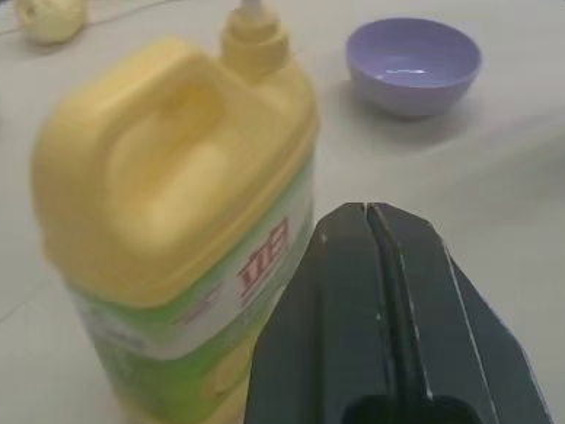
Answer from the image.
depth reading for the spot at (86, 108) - 0.19 metres
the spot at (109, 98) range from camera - 0.20 metres
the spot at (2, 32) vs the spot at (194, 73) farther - the spot at (2, 32)
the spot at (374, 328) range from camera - 0.06 metres
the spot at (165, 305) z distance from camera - 0.22 metres
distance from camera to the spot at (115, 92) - 0.20 metres
